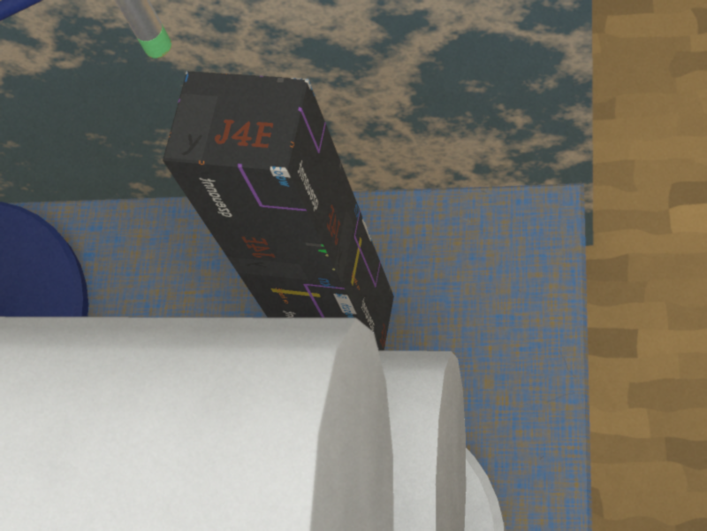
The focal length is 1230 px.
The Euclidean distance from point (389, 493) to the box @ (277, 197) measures 0.169 metres.
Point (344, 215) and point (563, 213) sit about 0.161 metres from each other.
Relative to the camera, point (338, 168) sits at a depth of 0.488 metres.
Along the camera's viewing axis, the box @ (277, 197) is 0.443 metres out.
